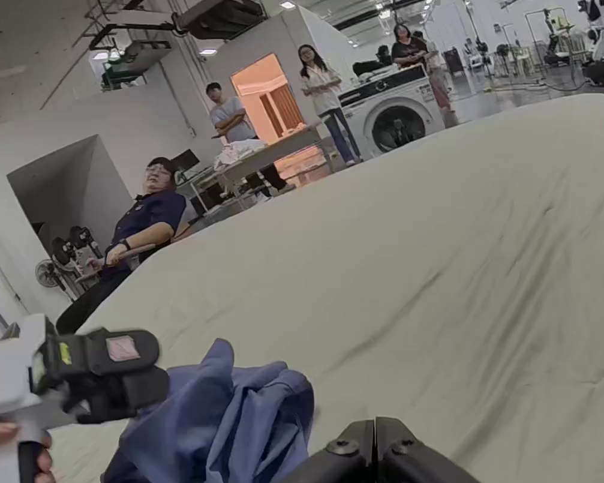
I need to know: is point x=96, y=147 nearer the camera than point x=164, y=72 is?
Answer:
Yes.
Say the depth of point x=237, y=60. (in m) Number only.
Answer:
6.85
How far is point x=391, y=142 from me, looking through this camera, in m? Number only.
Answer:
2.21
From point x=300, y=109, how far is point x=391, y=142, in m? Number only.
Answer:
5.31
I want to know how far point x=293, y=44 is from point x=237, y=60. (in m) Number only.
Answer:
1.28
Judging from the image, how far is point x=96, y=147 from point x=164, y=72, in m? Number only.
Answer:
2.33
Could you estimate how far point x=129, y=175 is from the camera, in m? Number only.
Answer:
5.69
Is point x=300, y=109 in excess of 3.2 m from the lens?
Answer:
Yes.
